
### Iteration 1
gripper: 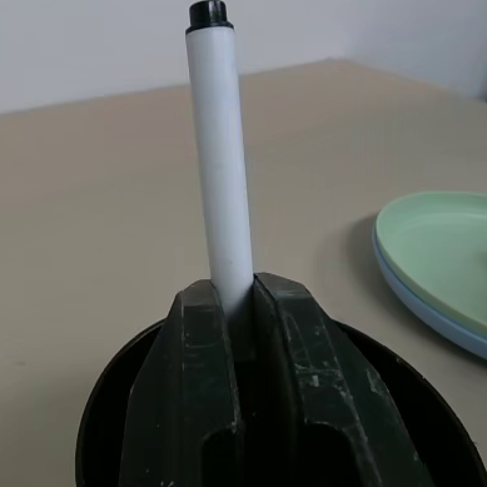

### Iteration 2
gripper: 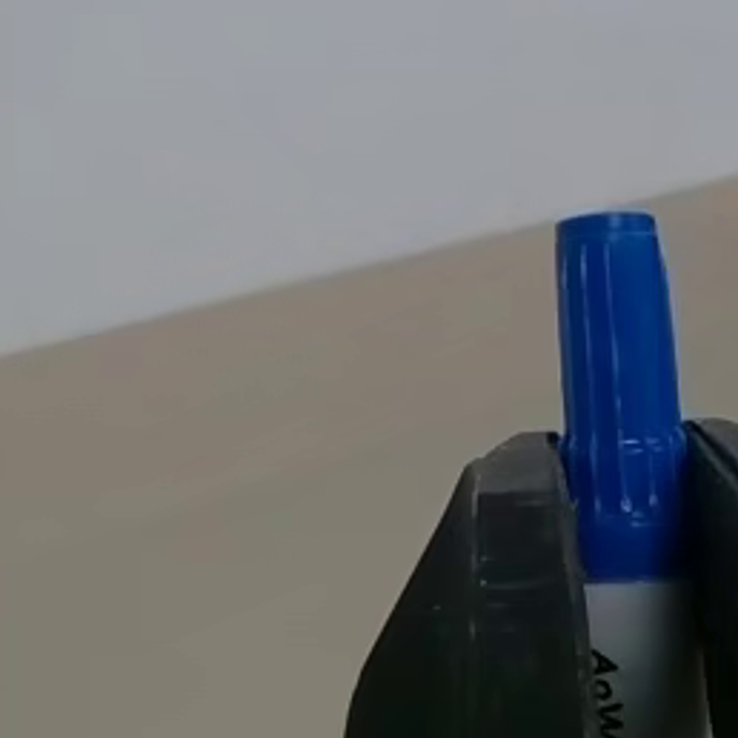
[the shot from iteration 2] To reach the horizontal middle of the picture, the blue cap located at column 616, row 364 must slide left.
